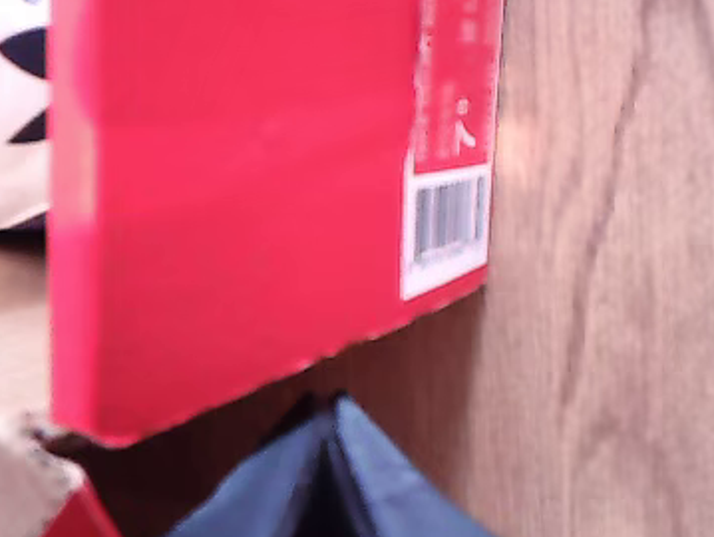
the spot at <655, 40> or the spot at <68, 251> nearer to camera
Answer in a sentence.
Between the spot at <655, 40> and the spot at <68, 251>, the one that comes first in depth is the spot at <68, 251>.

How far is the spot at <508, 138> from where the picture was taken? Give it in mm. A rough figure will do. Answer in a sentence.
Measured from the camera, the spot at <508, 138> is 179 mm away.

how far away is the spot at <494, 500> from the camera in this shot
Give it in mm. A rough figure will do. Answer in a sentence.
Judging by eye, the spot at <494, 500> is 188 mm from the camera.

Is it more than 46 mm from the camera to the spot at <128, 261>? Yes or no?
yes

